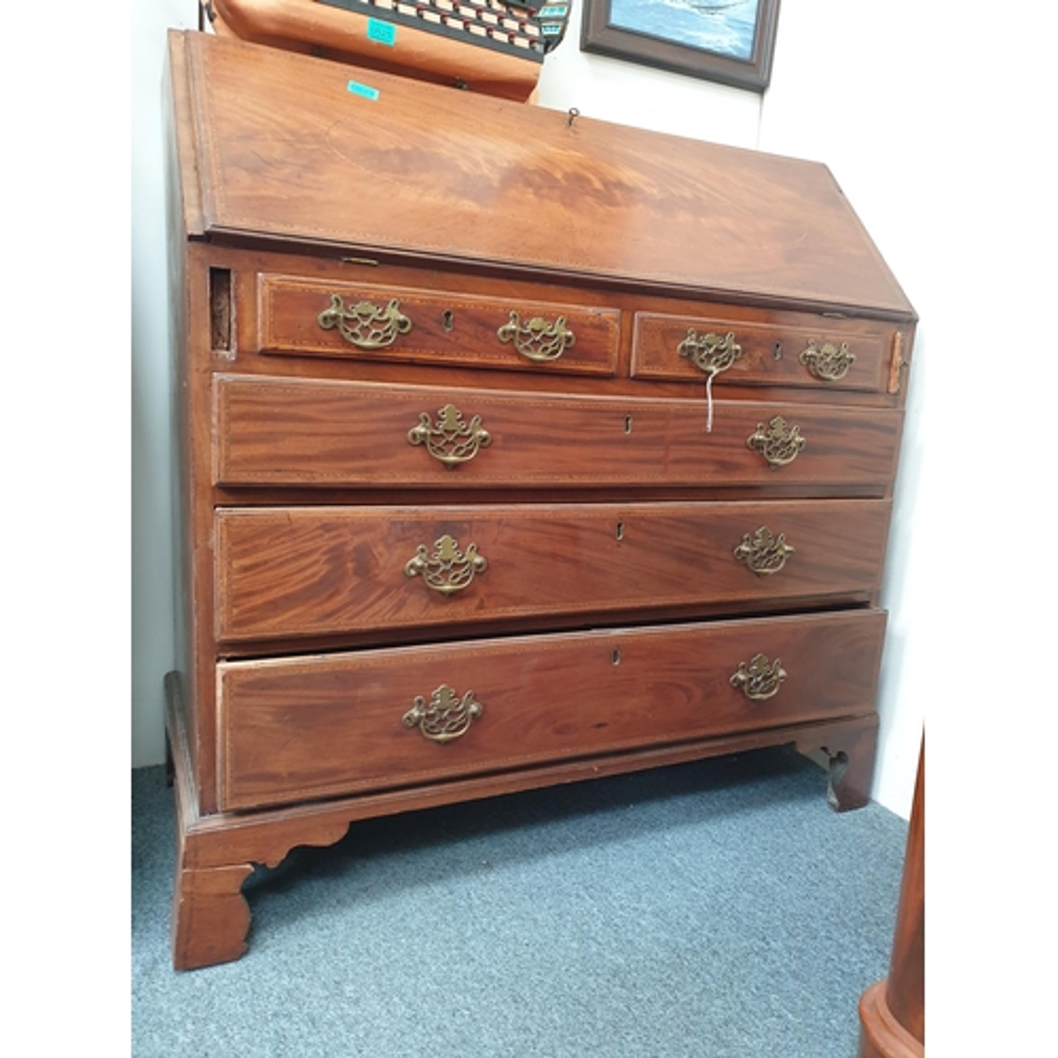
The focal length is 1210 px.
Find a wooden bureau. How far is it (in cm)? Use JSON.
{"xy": [502, 458], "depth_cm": 149.9}
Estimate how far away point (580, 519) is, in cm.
156.2
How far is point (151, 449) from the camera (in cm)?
182.9
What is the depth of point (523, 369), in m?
1.496
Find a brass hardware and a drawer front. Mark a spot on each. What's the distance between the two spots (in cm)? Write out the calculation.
Brass hardware: pixel (365, 322), depth ≈ 139.7 cm
Drawer front: pixel (532, 439), depth ≈ 150.9 cm
Gap across the image ≈ 23.1 cm
Depth gap = 150.9 − 139.7 = 11.2 cm
Total distance = √(gap across the image² + depth gap²) = √(23.1² + 11.2²) = 25.7 cm
